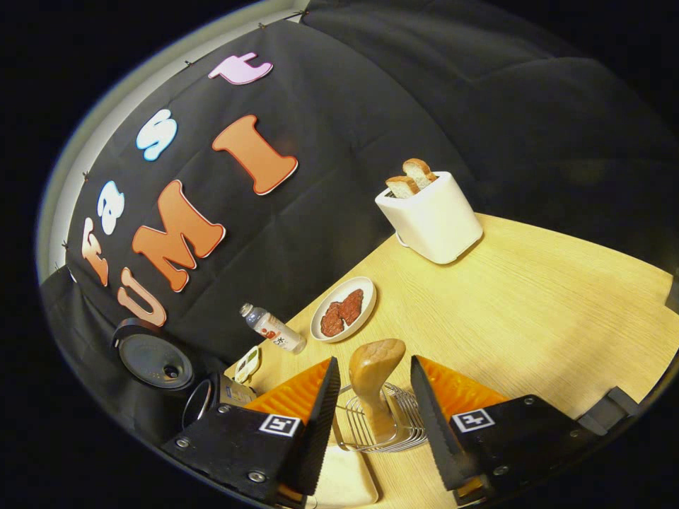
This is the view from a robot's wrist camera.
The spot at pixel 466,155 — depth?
About 0.614 metres
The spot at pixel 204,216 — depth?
About 0.654 metres
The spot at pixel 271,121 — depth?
About 0.583 metres
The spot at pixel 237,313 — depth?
About 0.790 metres
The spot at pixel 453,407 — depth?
About 0.069 metres
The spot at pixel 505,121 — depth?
About 0.385 metres
